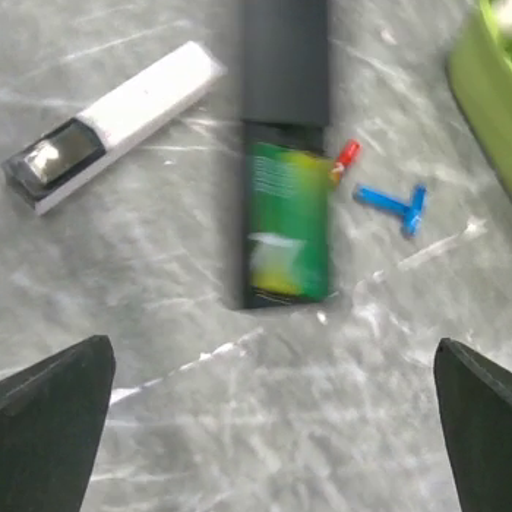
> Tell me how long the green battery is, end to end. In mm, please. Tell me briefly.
Approximately 44 millimeters.
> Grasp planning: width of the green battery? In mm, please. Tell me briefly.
Best guess: 24 millimeters.
